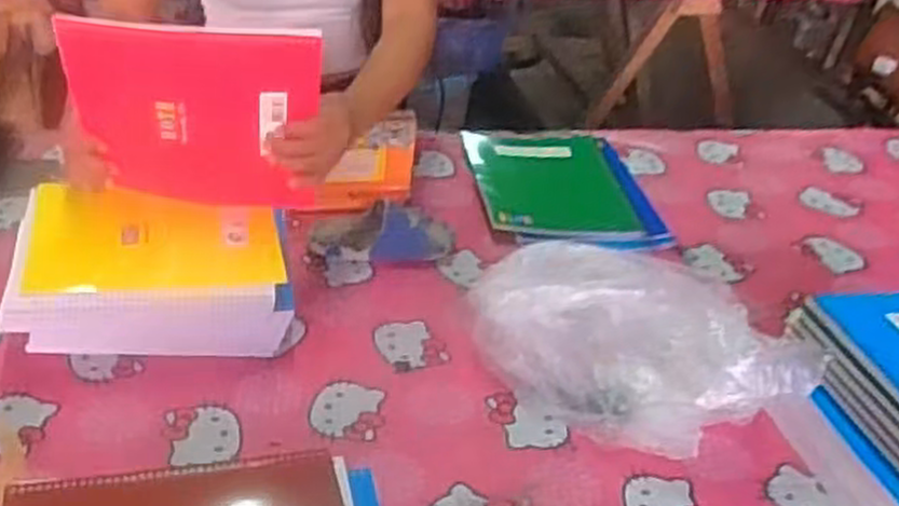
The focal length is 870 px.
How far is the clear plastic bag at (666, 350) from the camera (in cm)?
86.4
